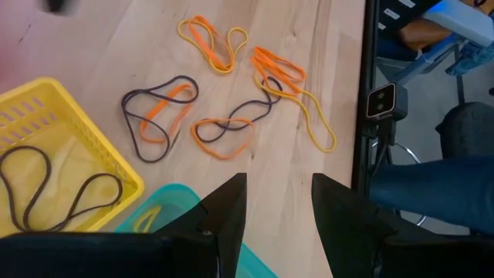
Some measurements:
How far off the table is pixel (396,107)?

5.6 centimetres

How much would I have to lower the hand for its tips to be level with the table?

16.3 centimetres

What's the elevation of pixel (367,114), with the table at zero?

1.5 centimetres

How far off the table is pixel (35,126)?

1.7 centimetres

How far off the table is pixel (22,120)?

3.1 centimetres

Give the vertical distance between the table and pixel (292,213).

0.0 centimetres

